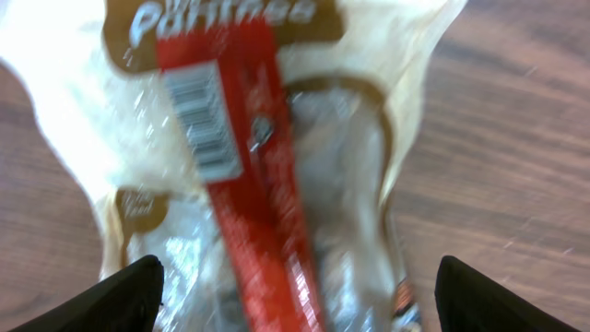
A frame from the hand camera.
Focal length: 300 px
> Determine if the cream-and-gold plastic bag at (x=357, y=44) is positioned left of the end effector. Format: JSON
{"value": false}
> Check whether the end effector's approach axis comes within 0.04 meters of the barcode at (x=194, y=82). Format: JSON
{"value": false}
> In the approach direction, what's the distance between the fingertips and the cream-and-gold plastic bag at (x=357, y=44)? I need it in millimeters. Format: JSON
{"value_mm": 51}
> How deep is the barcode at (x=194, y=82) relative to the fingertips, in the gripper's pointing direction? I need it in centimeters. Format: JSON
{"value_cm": 1.6}
